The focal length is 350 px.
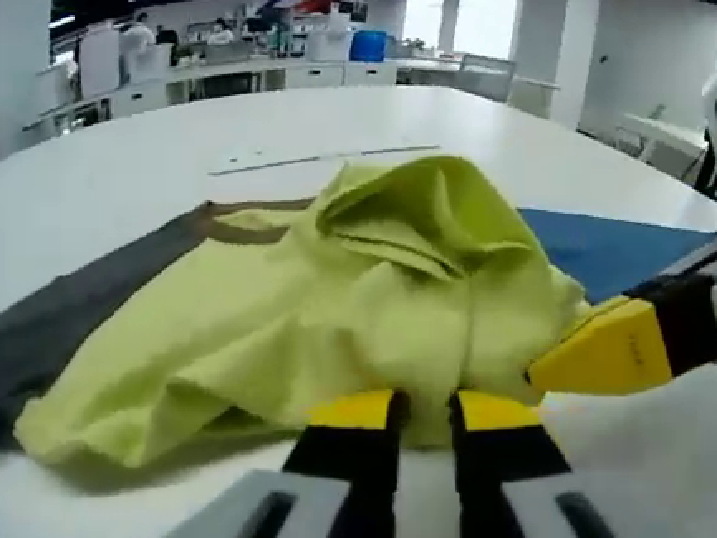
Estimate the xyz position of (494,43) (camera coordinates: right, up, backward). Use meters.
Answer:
(2.141, 3.802, -4.659)

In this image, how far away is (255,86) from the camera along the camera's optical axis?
283.9cm

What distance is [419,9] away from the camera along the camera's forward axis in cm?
561.8

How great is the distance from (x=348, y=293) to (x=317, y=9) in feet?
24.624

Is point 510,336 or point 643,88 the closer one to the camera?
point 510,336

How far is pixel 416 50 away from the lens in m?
4.800

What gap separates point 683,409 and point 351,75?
8.122 feet

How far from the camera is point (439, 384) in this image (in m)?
0.119

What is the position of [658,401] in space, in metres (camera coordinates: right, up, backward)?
(0.152, -0.075, -0.123)

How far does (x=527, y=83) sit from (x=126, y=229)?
12.703ft

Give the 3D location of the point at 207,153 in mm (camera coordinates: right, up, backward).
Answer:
(-204, 146, -413)

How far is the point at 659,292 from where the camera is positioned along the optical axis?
7.7 cm

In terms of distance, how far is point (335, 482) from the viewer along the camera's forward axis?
6.6 cm

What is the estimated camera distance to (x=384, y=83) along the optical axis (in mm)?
2260

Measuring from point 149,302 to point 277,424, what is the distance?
117 millimetres

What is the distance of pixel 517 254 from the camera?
12.4 cm

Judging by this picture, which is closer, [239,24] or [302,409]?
[302,409]

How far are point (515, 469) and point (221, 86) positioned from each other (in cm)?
333.5

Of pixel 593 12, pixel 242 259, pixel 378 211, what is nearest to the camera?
pixel 378 211

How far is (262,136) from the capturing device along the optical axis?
464 millimetres

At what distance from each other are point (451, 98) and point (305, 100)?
384mm

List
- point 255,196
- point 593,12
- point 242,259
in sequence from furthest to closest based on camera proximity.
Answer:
point 593,12 > point 255,196 > point 242,259
